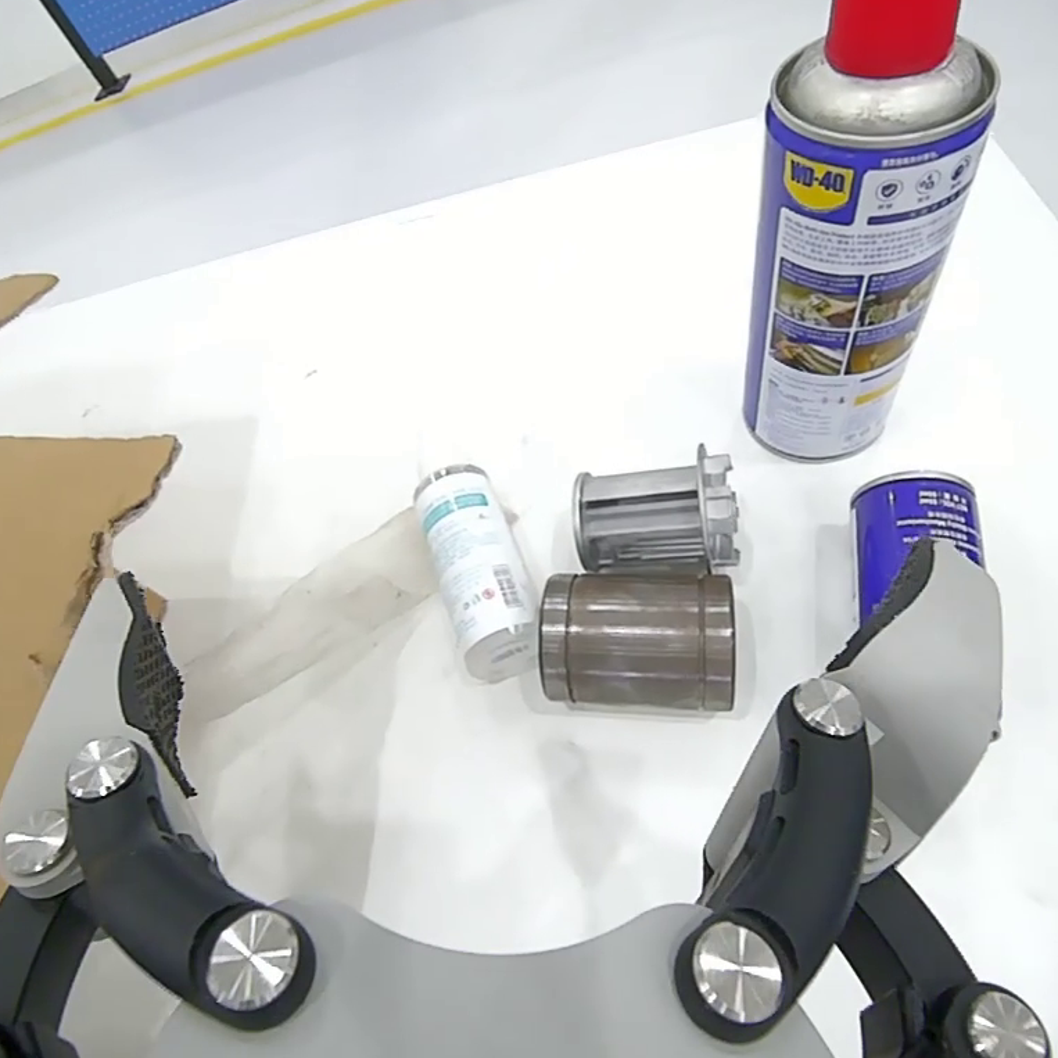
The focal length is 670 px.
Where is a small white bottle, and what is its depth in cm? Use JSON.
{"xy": [486, 592], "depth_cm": 28.2}
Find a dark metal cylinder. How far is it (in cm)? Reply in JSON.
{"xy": [616, 638], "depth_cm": 24.5}
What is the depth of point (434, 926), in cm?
25.6
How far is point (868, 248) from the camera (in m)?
0.205
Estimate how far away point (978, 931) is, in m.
0.208
